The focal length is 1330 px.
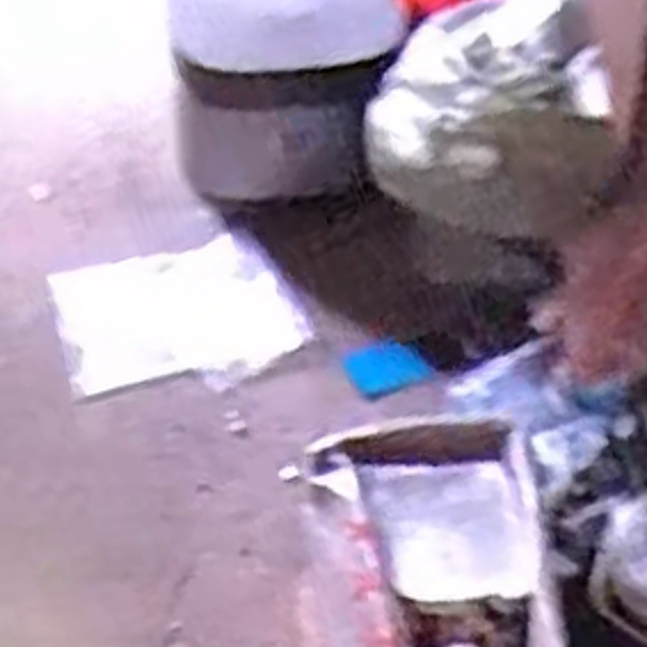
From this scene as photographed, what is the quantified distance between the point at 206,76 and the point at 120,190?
0.719 ft

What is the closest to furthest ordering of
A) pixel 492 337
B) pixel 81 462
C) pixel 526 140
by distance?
pixel 526 140
pixel 81 462
pixel 492 337

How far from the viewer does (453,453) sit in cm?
111.7

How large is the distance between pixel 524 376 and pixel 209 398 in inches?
12.82

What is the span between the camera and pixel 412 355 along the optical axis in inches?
58.68

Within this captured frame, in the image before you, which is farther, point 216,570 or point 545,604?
point 216,570

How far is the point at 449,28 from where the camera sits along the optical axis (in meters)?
1.457

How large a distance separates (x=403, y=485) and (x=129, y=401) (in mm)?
374

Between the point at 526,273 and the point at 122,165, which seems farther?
the point at 122,165

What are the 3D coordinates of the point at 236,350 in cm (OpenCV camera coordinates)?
(-9.2, 3.0, 141.1)

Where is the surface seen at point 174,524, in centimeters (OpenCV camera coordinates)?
(-14.5, 19.6, 128.0)

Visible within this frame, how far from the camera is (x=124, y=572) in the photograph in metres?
1.260

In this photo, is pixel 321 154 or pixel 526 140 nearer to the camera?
pixel 526 140

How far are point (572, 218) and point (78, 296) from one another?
21.60 inches

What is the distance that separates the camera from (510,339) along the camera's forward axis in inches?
55.17

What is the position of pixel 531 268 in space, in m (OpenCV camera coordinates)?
(0.214, -0.055, 1.386)

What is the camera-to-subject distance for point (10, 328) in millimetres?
1394

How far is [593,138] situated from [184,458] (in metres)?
0.498

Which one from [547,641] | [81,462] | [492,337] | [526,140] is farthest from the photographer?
[492,337]

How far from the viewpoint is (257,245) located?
152.5 centimetres

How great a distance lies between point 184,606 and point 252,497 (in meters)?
0.135

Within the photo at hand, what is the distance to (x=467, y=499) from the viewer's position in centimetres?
109.8

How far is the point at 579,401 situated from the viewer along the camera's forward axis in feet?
4.173
